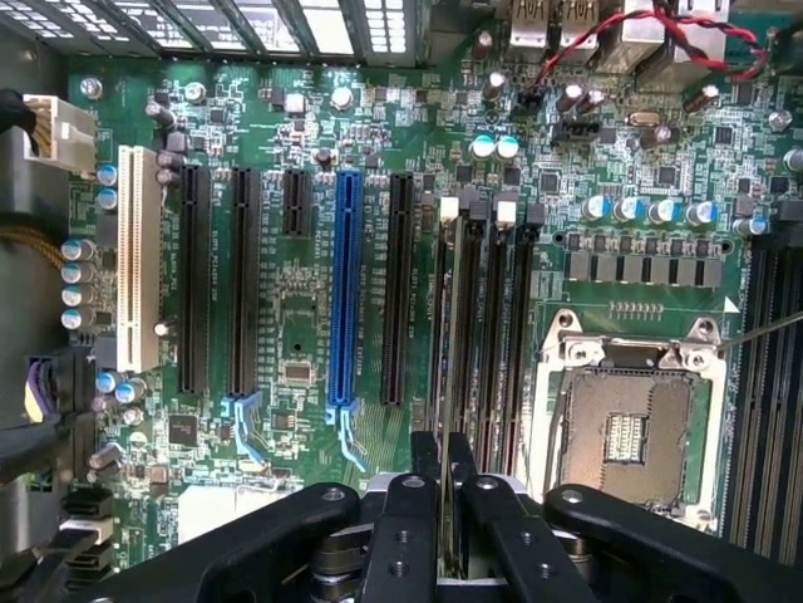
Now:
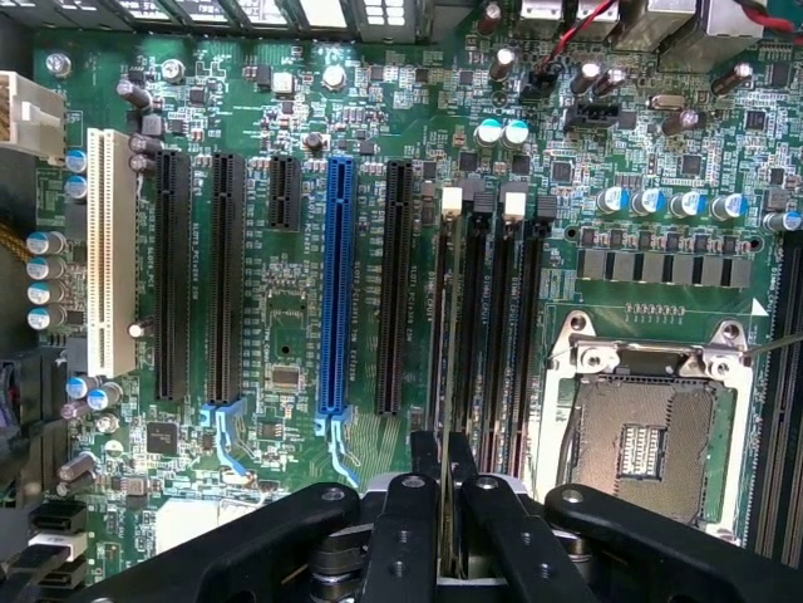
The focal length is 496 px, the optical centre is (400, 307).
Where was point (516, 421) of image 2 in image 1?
[510, 411]
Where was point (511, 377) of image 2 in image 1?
[505, 370]
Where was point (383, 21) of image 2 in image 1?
[386, 49]
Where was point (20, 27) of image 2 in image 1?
[57, 54]
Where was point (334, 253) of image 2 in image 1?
[342, 257]
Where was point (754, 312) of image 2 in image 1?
[727, 309]
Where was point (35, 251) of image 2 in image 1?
[69, 257]
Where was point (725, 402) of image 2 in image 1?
[702, 392]
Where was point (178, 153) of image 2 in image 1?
[200, 168]
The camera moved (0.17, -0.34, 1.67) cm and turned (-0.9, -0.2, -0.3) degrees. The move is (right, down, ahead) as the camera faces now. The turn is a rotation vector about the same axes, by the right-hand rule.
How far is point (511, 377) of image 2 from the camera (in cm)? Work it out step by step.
In image 1: (505, 370)
Lens distortion: small
Corrected for the turn = (505, 370) rotated by (0.9, 0.2, 0.3) degrees = (506, 363)
Disparity in y = 363 - 377 = -14 px
Pixels from centre = 363 - 307 = 56 px
Depth = (focal length * move down - pixels from centre * move ahead) / disparity = (496 * (-0.34) - 56 * 1.67) / (-14) = (-168.64 - 93.52) / (-14) = -262.16 / (-14) = 18.7 cm
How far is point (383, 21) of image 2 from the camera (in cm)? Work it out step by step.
In image 1: (386, 49)
Lens distortion: small
Corrected for the turn = (386, 49) rotated by (0.9, 0.2, 0.3) degrees = (389, 39)
Disparity in y = 39 - 21 = 18 px
Pixels from centre = 39 - 307 = -268 px
Depth = (focal length * move down - pixels from centre * move ahead) / disparity = (496 * (-0.34) - (-268) * 1.67) / 18 = (-168.64 - (-447.56)) / 18 = 278.92 / 18 = 15.5 cm
